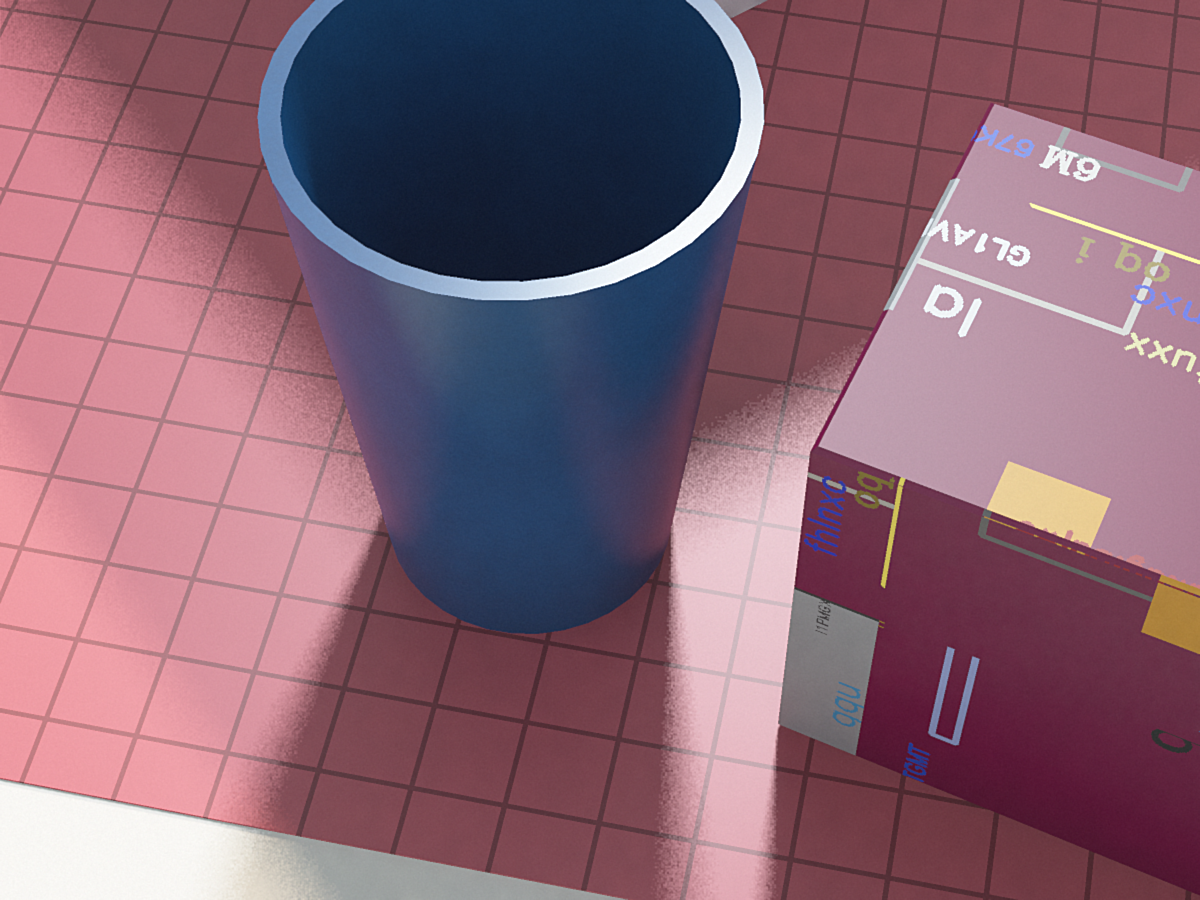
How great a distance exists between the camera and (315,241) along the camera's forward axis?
311 mm

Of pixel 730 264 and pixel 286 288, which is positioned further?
pixel 286 288

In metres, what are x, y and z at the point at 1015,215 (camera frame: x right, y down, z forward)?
(0.059, -0.033, 0.341)

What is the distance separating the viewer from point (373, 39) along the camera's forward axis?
1.126 ft

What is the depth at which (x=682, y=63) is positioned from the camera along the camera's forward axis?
0.34m

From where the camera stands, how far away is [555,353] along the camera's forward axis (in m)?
0.32

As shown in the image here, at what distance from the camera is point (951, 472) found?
31.5 centimetres

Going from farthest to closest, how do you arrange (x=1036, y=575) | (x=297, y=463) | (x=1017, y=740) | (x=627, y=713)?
(x=297, y=463) → (x=627, y=713) → (x=1017, y=740) → (x=1036, y=575)

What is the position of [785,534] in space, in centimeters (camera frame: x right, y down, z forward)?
(3.1, 1.4, 40.0)

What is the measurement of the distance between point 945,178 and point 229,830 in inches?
7.06

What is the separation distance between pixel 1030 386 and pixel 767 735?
83 millimetres

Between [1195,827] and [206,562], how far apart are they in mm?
163

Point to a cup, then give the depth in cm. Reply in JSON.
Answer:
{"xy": [517, 182], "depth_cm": 37.4}

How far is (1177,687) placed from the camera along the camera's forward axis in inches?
12.68

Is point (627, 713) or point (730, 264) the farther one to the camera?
point (627, 713)

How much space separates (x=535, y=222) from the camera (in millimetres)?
380

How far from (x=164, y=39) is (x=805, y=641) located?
7.59 inches

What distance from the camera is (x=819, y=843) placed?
1.205 feet
